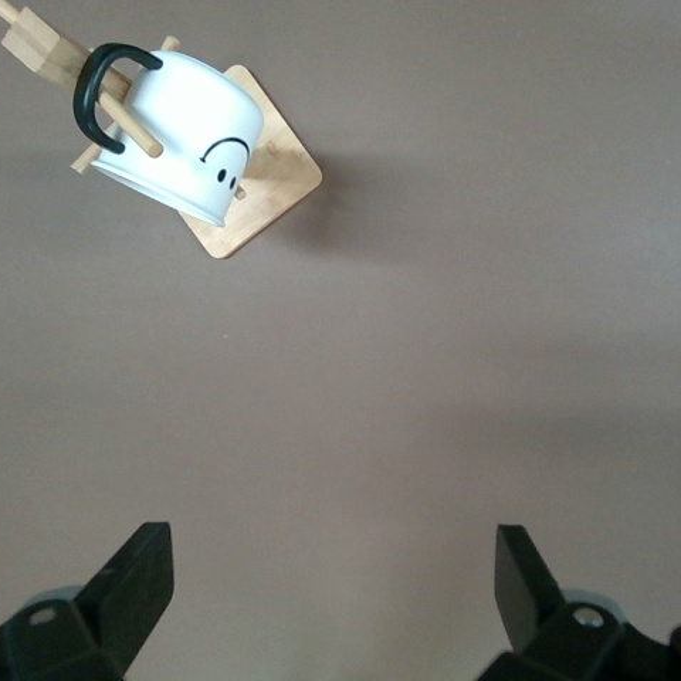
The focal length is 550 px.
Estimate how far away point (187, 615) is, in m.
0.71
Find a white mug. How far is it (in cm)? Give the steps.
Pixel: (205, 119)
Endpoints: (135, 190), (189, 57)
Span in pixels = √((189 - 135)² + (190 - 57)²) = 144 px
Physical span ≈ 9.1 cm
Distance = focal length · physical span / span in pixels = 550 · 9.1 / 144 = 34.8 cm
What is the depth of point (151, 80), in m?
0.34
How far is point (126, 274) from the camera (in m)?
0.66
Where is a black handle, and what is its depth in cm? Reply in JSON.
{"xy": [107, 53], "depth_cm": 31.9}
